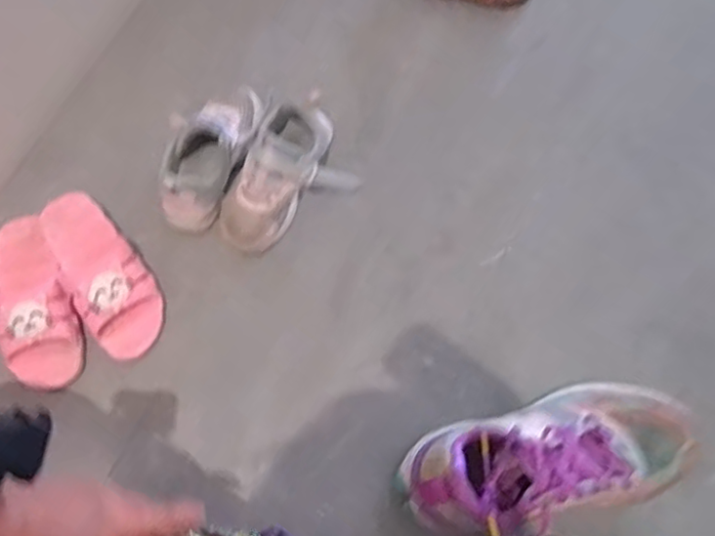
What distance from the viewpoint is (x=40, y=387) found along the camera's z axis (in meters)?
0.626

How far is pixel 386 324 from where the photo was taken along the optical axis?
0.675 metres

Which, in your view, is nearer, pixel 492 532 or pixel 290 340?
pixel 492 532

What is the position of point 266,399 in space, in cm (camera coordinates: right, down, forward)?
(-9.6, 13.5, 64.2)

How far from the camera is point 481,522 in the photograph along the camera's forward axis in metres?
0.524

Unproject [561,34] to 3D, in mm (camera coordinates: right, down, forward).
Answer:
(265, -308, 828)

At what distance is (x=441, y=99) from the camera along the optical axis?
2.572 ft

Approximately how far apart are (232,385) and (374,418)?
149 mm

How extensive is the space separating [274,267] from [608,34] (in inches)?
21.00

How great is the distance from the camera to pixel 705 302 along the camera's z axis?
71.5 cm

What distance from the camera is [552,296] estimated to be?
2.295 ft

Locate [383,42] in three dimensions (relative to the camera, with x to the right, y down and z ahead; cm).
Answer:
(3.3, -30.2, 81.6)

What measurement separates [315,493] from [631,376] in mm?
344

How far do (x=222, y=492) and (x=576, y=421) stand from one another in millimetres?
341

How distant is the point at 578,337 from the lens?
69.2 centimetres

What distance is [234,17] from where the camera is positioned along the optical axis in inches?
32.14

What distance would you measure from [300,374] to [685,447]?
0.355 metres

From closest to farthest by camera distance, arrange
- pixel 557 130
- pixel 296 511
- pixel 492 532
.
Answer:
pixel 492 532 → pixel 296 511 → pixel 557 130

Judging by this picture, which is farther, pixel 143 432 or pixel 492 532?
pixel 143 432

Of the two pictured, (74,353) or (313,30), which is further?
(313,30)

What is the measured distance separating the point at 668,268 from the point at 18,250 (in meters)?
0.732

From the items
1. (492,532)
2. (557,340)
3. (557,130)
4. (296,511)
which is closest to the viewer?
(492,532)

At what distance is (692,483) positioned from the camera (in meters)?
0.668
